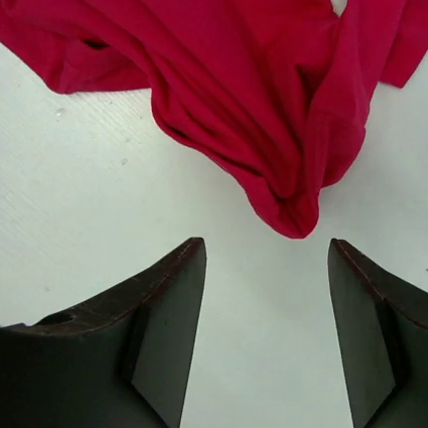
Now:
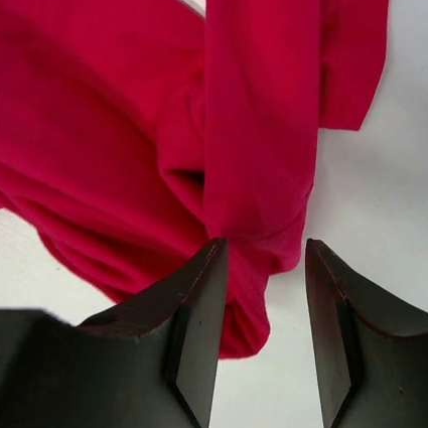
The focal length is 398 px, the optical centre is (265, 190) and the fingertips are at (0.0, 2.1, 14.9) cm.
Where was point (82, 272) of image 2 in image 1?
[192, 139]
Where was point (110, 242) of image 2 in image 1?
[223, 117]
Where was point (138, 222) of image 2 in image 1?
[253, 104]
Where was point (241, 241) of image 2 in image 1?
[333, 130]
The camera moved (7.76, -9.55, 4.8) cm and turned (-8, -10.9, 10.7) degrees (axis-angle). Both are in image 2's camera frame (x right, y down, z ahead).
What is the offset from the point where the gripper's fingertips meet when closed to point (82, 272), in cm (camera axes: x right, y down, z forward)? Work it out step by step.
Match in image 1: (192, 139)
Lens distortion: small
With the camera's turn undone = (192, 139) rotated by (8, 10.9, -10.7) degrees = (254, 90)
Shift in y = 90 − 272 = -182 px
Pixels from centre = 90 − 190 = -100 px
Depth = (focal length × move down − pixels from centre × move ahead) ÷ shift = (398 × (-9.55) − (-100) × 4.8) ÷ (-182) = (-3800.9 − (-480)) ÷ (-182) = -3320.9 ÷ (-182) = 18.2 cm
Right of the camera = (x − centre x) × depth ÷ focal length = (82 − 265) × 18.2 ÷ 398 = -8.4 cm
Down from the camera = (y − centre y) × depth ÷ focal length = (272 − 190) × 18.2 ÷ 398 = 3.7 cm
From the fingertips = (right, down, depth) − fingertips = (-8.4, 3.7, 18.2) − (0.0, 2.1, 14.9) = (-8.4, 1.6, 3.3) cm
Would the fingertips close on that exact spot? no
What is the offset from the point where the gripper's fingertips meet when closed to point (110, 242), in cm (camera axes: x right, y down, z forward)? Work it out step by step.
Match in image 1: (223, 117)
Lens distortion: small
With the camera's turn undone = (223, 117) rotated by (8, 10.9, -10.7) degrees = (280, 61)
Shift in y = 61 − 242 = -181 px
Pixels from centre = 61 − 190 = -129 px
Depth = (focal length × move down − pixels from centre × move ahead) ÷ shift = (398 × (-9.55) − (-129) × 4.8) ÷ (-181) = (-3800.9 − (-619.2)) ÷ (-181) = -3181.7 ÷ (-181) = 17.6 cm
Right of the camera = (x − centre x) × depth ÷ focal length = (110 − 265) × 17.6 ÷ 398 = -6.9 cm
Down from the camera = (y − centre y) × depth ÷ focal length = (242 − 190) × 17.6 ÷ 398 = 2.3 cm
From the fingertips = (right, down, depth) − fingertips = (-6.9, 2.3, 17.6) − (0.0, 2.1, 14.9) = (-6.9, 0.2, 2.7) cm
Would the fingertips close on that exact spot? no
